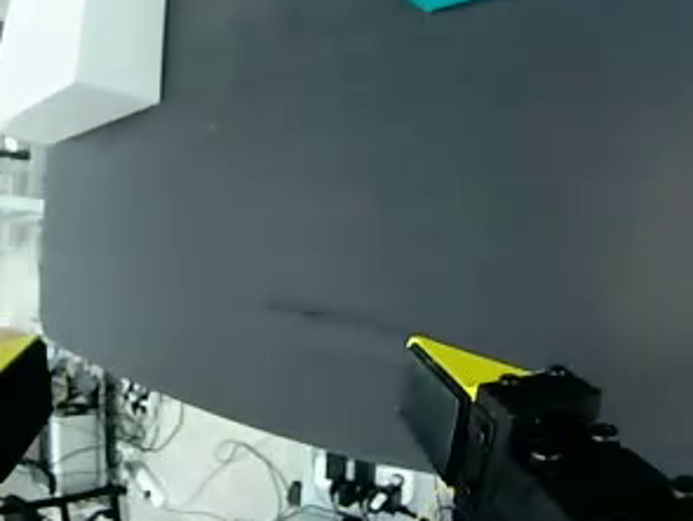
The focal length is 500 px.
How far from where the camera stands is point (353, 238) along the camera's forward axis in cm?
46.4

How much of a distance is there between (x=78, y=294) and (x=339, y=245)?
0.53m

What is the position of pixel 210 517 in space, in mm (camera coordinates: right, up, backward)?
(-439, -978, -1633)

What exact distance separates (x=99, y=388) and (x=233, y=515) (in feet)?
2.66

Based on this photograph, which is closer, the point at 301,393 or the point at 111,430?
the point at 301,393

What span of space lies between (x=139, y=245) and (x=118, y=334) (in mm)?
147

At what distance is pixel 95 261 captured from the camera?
2.376 ft

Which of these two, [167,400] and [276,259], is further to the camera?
[167,400]

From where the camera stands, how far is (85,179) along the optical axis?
749 mm

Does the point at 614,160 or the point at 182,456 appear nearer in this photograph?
the point at 614,160

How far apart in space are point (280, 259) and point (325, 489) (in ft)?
2.92

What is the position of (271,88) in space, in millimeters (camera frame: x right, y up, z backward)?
(-80, 190, -522)

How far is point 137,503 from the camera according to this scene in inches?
73.92

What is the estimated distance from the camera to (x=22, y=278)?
8.727 ft

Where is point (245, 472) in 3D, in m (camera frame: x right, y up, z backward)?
(-0.296, -0.718, -1.534)

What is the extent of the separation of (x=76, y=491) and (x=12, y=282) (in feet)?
5.58

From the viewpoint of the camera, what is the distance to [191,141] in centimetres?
59.4

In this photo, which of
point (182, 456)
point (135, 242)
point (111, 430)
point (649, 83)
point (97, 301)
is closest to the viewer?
point (649, 83)

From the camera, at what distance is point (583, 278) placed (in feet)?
1.16

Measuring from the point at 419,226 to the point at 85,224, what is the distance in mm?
584

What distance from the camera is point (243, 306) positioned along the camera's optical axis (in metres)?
0.54

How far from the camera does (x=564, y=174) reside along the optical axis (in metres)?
0.36

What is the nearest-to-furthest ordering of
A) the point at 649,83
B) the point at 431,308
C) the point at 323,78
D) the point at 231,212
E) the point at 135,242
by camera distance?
the point at 649,83 < the point at 431,308 < the point at 323,78 < the point at 231,212 < the point at 135,242
